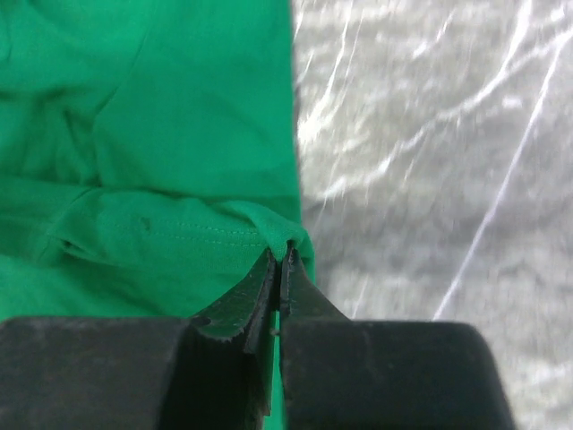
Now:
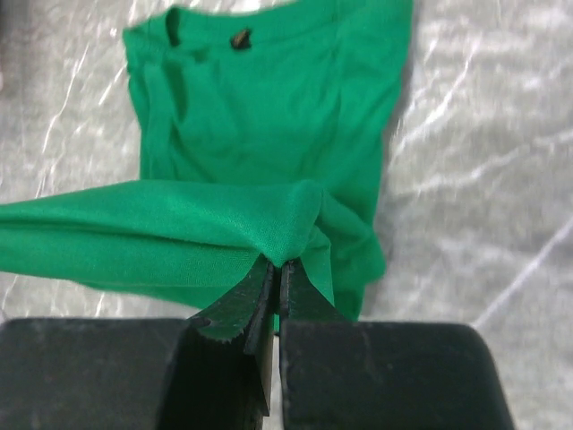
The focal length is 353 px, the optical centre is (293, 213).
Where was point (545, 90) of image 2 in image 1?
[437, 56]
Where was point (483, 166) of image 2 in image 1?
[390, 155]
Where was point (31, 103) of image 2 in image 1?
out of view
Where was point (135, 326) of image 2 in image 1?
on the gripper
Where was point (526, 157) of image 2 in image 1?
[434, 135]
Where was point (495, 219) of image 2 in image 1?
[417, 215]
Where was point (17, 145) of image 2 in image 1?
out of view
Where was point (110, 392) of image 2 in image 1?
on the gripper
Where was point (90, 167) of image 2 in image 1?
out of view
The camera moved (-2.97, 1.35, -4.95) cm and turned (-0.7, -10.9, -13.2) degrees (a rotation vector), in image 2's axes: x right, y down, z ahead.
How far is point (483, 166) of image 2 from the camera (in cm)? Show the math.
In image 1: (390, 155)
Lens distortion: small
With the camera's turn undone = (390, 155) rotated by (0.7, 10.9, 13.2) degrees = (479, 180)
Disparity in y = 180 - 166 = 14 px
Pixels from centre = 180 - 213 = -33 px
Depth = (focal length × move down - pixels from centre × move ahead) / disparity = (353 × 1.35 - (-33) × (-4.95)) / 14 = (476.55 - 163.35) / 14 = 313.2 / 14 = 22.4 cm
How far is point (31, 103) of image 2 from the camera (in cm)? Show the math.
In image 1: out of view, so can't triangulate
Depth ≈ 37.5 cm
